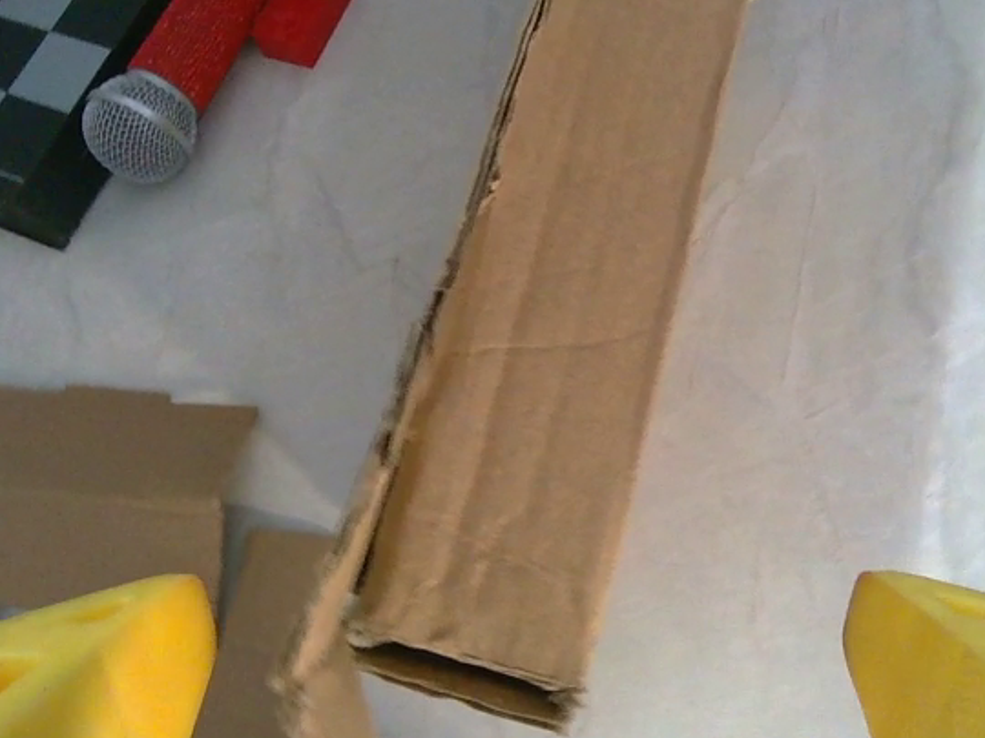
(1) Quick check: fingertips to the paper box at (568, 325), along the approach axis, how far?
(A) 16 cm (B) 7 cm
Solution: (B)
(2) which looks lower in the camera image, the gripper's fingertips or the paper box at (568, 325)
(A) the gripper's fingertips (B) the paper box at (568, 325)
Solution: (A)
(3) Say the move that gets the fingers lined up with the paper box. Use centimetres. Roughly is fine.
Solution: right: 1 cm, then up: 1 cm
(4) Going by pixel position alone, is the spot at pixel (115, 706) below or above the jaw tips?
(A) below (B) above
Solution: (A)
